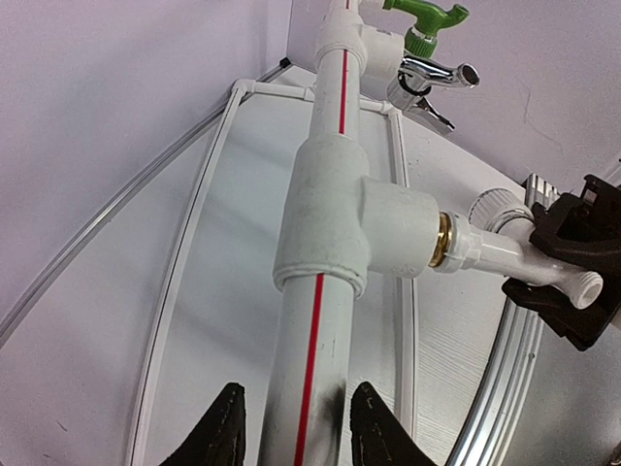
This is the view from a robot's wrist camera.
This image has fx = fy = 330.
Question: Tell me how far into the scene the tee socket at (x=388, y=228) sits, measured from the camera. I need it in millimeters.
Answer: 118 mm from the camera.

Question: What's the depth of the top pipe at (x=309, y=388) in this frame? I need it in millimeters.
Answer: About 88 mm.

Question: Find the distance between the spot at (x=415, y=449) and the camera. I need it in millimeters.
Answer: It's roughly 58 mm from the lens.

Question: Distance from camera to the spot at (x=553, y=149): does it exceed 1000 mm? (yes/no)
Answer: No

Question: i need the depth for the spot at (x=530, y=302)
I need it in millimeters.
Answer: The spot at (x=530, y=302) sits about 133 mm away.

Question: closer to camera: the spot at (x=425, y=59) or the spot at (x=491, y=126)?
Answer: The spot at (x=425, y=59).

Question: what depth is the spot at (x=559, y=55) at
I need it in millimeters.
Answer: Around 477 mm.

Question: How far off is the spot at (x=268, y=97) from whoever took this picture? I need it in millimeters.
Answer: About 760 mm from the camera.

